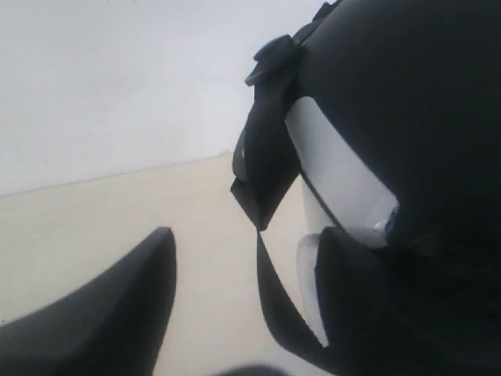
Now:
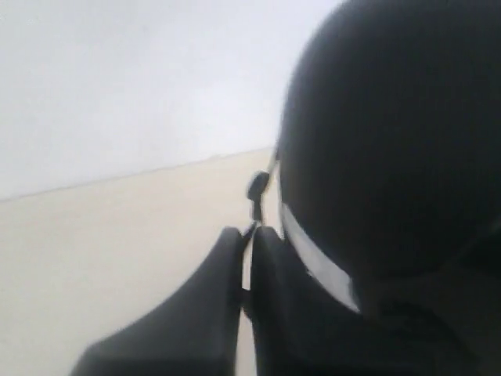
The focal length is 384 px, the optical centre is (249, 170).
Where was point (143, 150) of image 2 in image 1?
[156, 150]
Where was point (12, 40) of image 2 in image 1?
[26, 49]
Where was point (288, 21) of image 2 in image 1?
[295, 19]
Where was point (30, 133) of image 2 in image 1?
[48, 135]
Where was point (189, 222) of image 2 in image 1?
[198, 220]
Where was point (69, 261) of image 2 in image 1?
[83, 255]
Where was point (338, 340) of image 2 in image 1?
on the gripper
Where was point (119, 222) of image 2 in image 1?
[132, 218]
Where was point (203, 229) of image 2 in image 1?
[211, 226]
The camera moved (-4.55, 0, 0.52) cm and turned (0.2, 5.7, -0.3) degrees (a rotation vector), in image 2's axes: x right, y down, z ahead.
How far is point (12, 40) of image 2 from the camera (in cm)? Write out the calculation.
Same point in image 1: (26, 49)
Lens distortion: small
Without the rotation = (26, 49) rotated by (-0.2, -5.7, 0.3) degrees = (-27, 41)
Parallax in x = -27 - 12 = -39 px
Pixels from centre = -27 - 249 = -276 px
Depth = (focal length * move right - pixels from centre * move ahead) / parallax = (384 * (-4.55) - (-276) * 0.52) / (-39) = (-1747.2 - (-143.52)) / (-39) = -1603.68 / (-39) = 41.1 cm
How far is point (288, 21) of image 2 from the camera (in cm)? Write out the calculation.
Same point in image 1: (295, 19)
Lens distortion: small
Without the rotation = (295, 19) rotated by (-0.2, -5.7, 0.3) degrees = (257, 22)
Parallax in x = 257 - 288 = -31 px
Pixels from centre = 257 - 249 = 8 px
Depth = (focal length * move right - pixels from centre * move ahead) / parallax = (384 * (-4.55) - 8 * 0.52) / (-31) = (-1747.2 - 4.16) / (-31) = -1751.36 / (-31) = 56.5 cm
